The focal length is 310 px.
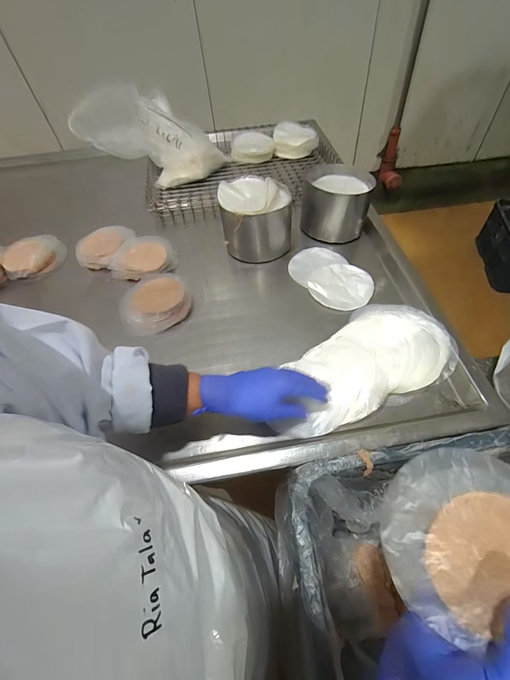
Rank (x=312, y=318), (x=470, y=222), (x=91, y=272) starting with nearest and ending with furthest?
1. (x=312, y=318)
2. (x=91, y=272)
3. (x=470, y=222)

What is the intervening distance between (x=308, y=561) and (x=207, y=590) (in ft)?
0.440

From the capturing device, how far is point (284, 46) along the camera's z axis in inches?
31.25

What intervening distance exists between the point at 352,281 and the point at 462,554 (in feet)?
1.587

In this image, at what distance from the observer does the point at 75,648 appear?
0.124m

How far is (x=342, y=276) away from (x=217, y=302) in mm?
254

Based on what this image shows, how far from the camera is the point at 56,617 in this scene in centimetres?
12.5

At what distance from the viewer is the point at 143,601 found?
16.4 cm

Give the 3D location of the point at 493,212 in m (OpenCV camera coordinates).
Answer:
(1.442, -0.763, 1.790)

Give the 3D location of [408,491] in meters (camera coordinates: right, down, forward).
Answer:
(0.121, 0.119, 0.227)

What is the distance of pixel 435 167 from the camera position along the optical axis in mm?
2241

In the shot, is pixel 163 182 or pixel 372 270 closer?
pixel 372 270

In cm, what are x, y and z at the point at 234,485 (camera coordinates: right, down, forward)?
(-3.5, 26.6, 54.9)

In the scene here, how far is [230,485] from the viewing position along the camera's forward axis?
1.799ft

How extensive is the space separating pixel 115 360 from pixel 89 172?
98.3 cm

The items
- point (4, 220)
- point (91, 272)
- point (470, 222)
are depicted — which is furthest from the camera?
point (470, 222)

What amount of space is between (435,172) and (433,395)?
2495mm

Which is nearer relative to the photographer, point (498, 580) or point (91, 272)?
point (498, 580)

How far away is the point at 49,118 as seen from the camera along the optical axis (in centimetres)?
121.8

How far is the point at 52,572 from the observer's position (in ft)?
0.440

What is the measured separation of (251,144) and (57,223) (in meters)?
0.746

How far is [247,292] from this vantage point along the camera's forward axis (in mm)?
614

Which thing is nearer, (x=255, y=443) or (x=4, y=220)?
(x=255, y=443)
